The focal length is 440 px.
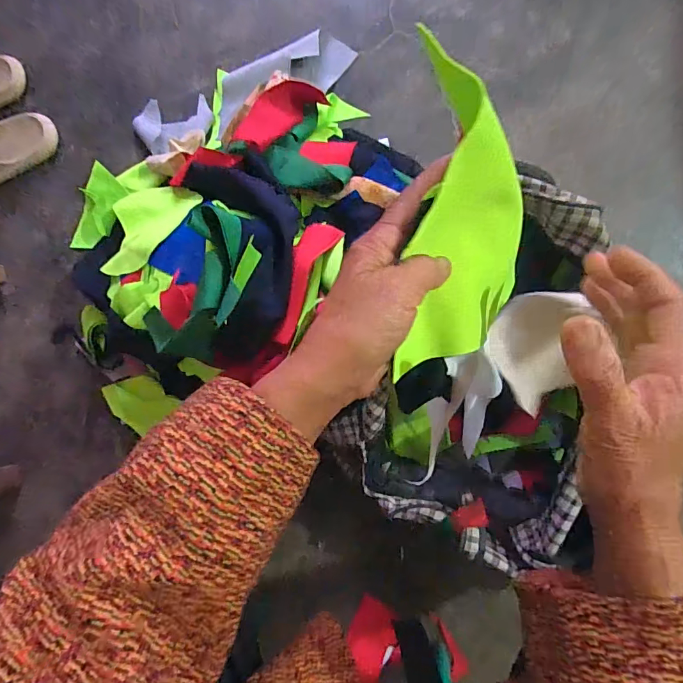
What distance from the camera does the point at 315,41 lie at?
70.6 cm

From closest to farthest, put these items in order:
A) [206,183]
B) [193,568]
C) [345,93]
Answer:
1. [193,568]
2. [206,183]
3. [345,93]

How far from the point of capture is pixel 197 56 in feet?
2.449

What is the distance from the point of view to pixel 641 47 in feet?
2.242

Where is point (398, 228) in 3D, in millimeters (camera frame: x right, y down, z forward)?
(32, -63, 244)

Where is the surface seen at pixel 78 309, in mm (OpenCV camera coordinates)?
(-460, -56, 767)

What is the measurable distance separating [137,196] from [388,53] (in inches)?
18.47

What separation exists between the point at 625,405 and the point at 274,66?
29.03 inches

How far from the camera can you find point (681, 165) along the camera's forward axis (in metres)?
0.649

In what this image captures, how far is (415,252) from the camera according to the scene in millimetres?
241

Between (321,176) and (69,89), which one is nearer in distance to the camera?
(321,176)

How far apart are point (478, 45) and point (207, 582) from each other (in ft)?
2.695

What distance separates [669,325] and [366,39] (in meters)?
0.714

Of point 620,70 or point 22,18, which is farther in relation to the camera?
point 22,18

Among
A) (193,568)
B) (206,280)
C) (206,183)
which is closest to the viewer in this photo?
(193,568)

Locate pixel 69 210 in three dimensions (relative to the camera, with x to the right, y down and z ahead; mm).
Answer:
(-481, -232, 775)

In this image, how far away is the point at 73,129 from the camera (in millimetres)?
773

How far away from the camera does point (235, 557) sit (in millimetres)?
218

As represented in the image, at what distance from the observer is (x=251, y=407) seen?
22.3 cm

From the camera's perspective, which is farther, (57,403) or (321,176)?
(57,403)

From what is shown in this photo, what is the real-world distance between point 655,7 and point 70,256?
1.046 metres

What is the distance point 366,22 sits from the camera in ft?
2.382

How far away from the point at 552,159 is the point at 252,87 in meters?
0.491
